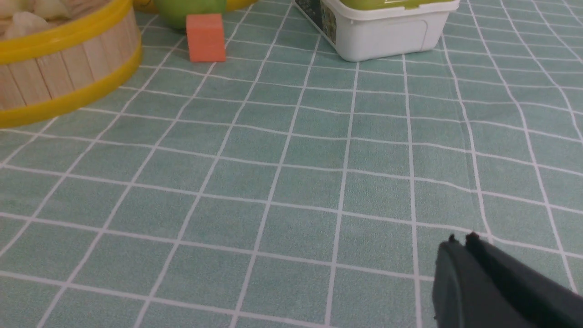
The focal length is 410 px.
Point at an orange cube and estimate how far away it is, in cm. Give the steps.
Location: (205, 31)
Edge pixels: (187, 39), (224, 37)
Span in the image = sqrt((224 - 187)**2 + (39 - 37)**2) = 37 px
Physical span ~ 3.5 cm
Distance = focal length * physical span / span in the image = 410 * 3.5 / 37 = 38.8 cm
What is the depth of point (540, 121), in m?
0.369
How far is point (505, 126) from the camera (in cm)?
36.0
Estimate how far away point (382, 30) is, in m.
0.415
